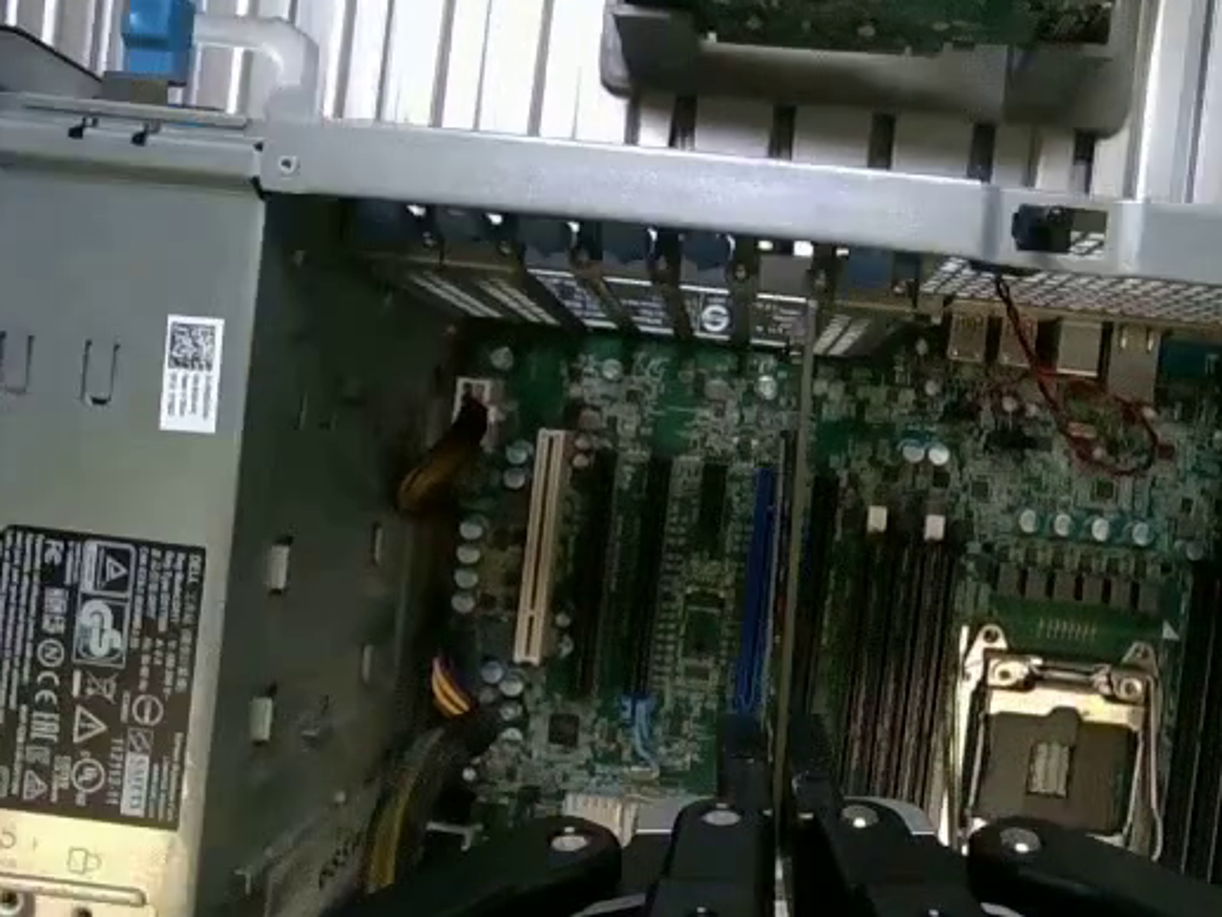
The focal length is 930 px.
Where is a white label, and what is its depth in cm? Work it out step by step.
Pixel: (195, 339)
Edges: (187, 430), (195, 317)
Span in the image = √((195 − 187)² + (430 − 317)²) = 113 px
Real span ≈ 2.5 cm
Depth = focal length × real span / span in the image = 930 × 2.5 / 113 = 20.6 cm
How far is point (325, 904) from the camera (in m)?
0.288
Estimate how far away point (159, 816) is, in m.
0.209
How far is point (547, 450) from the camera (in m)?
0.337
